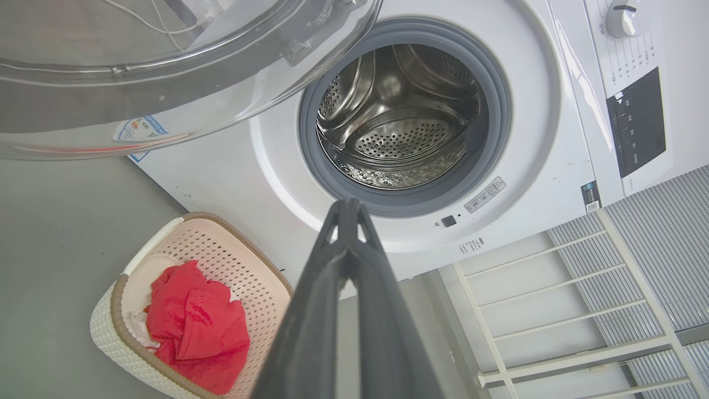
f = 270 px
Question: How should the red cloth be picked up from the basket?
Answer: Pinch a raised fold of the fabric and lift it slowly so it doesn't snag on the basket.

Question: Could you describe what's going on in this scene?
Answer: A white front-loading washing machine stands with its door open, showing an empty metal drum. Near it on the grey floor is a light-coloured perforated basket with red fabric inside, and a white rack stands on the other side. A dark gripper points into the view from the bottom edge.

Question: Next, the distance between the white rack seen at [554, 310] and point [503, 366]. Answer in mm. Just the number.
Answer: 508

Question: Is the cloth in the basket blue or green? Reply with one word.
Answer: Red

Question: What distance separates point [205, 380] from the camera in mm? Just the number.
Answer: 432

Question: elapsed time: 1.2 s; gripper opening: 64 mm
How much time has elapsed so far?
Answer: 1.2 s

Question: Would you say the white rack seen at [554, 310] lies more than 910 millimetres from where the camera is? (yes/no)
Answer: yes

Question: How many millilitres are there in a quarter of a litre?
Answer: 250 millilitres

